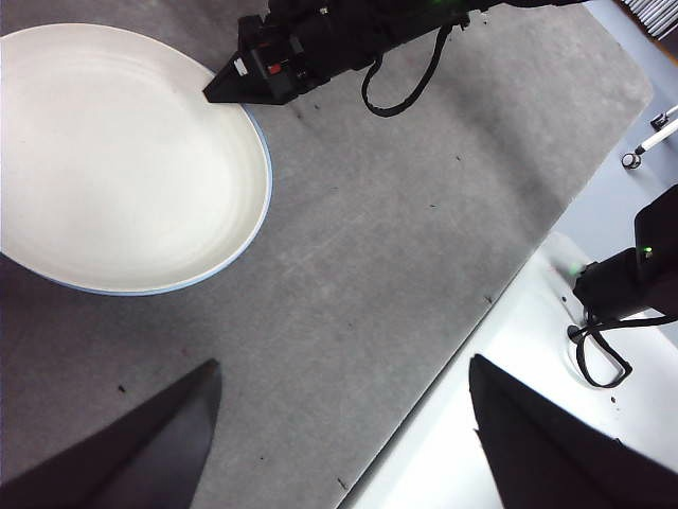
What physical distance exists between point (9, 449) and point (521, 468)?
288 mm

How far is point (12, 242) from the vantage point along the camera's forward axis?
0.863ft

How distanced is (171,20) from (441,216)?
308 millimetres

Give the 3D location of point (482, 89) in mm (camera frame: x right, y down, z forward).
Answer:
(168, -206, 600)

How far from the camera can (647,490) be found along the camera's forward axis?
6.7cm

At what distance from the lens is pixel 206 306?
0.34 m

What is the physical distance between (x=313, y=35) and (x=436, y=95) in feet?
0.86

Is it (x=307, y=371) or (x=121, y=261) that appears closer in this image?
(x=121, y=261)

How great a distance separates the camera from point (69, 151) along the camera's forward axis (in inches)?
12.34

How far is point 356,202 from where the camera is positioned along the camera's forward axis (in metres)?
0.44

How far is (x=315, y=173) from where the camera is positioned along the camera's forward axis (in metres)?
0.43

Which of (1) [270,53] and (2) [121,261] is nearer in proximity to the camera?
(2) [121,261]

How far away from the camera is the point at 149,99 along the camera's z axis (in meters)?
0.35

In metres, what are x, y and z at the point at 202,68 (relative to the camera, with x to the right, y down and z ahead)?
(-0.107, -0.139, 0.360)

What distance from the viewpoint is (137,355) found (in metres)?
0.31

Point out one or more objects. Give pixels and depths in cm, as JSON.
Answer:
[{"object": "white plate", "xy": [118, 159], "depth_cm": 32.8}]

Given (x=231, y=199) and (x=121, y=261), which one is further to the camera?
(x=231, y=199)
